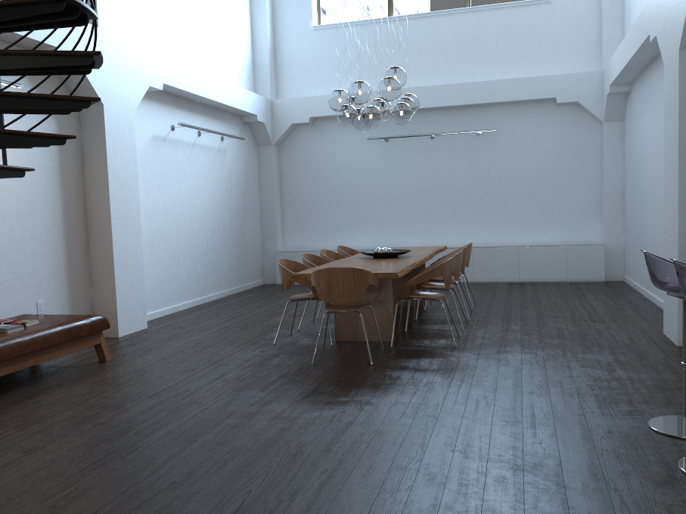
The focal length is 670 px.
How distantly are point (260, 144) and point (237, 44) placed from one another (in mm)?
1777

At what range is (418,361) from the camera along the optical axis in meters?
5.69

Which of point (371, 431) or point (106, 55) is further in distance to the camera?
point (106, 55)

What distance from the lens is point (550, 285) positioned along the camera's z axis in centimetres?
1066

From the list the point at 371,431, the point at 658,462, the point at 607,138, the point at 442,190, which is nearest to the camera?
the point at 658,462

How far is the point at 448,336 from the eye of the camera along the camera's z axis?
675 centimetres

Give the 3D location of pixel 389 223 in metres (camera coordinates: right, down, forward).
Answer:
(0.84, -0.60, 12.08)

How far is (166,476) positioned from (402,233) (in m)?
9.03

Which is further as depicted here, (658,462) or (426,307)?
(426,307)

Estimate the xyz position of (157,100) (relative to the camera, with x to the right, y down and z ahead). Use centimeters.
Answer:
(-246, -207, 887)

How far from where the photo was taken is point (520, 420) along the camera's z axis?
4.05 metres

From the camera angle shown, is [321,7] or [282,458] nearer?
[282,458]

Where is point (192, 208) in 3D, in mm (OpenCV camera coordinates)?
(-2197, -711, 9753)

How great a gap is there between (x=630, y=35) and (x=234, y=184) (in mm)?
6254

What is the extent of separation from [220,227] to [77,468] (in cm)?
736

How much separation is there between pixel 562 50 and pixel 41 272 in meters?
8.76

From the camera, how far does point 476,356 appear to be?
19.1 feet

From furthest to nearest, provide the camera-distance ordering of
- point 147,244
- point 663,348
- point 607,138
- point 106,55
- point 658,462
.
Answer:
point 607,138
point 147,244
point 106,55
point 663,348
point 658,462

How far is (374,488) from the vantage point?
312cm

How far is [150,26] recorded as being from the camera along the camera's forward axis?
8.72 metres

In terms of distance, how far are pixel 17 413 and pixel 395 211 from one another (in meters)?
8.36

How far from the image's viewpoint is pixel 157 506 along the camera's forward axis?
9.86ft

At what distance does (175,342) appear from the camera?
6975mm
